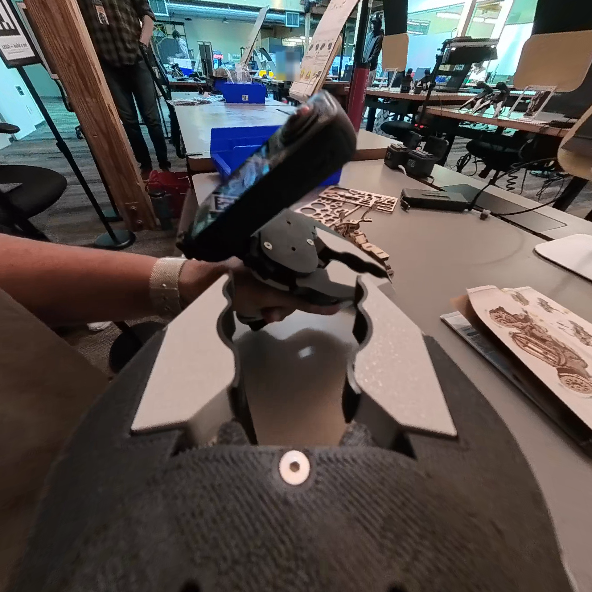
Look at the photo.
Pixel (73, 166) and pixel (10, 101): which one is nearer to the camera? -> pixel (73, 166)
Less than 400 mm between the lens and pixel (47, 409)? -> yes
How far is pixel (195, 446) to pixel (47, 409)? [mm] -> 194 mm
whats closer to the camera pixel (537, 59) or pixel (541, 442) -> pixel (541, 442)
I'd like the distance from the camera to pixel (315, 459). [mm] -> 51 mm
